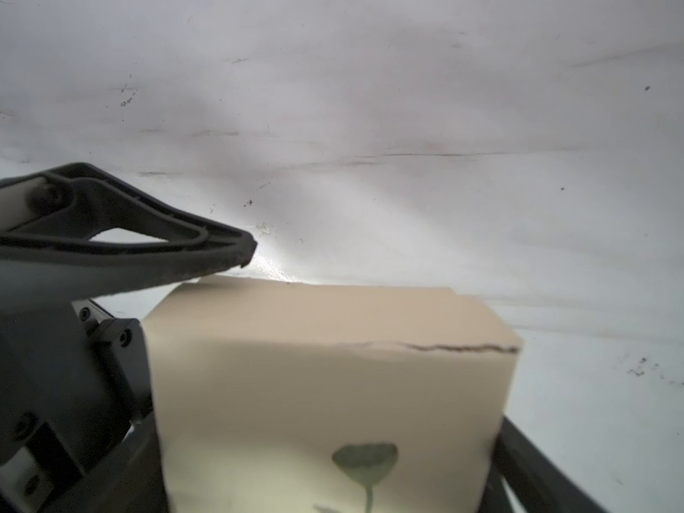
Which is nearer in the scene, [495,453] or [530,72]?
[495,453]

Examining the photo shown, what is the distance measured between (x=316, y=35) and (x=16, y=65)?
0.299 m

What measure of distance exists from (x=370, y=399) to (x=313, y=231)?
0.187 meters

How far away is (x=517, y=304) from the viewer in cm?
24.1

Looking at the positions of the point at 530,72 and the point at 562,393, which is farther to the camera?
the point at 562,393

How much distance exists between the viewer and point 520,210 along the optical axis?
0.739 feet

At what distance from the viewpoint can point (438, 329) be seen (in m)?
0.075

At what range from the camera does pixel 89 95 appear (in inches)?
9.45

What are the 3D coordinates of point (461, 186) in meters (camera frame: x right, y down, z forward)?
(0.089, -0.050, 0.225)

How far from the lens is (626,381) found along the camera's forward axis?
9.72 inches

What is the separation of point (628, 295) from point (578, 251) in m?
0.046

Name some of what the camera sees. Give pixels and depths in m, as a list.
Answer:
- box (334, 390): 0.069 m
- dark split (458, 347): 0.069 m

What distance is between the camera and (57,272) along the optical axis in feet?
0.204

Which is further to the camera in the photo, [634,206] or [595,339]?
[595,339]

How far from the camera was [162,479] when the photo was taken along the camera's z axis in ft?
0.242

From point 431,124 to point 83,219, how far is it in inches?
8.45

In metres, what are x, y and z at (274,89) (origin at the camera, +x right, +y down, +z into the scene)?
(-0.055, -0.125, 0.221)

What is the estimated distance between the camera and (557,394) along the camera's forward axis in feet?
0.839
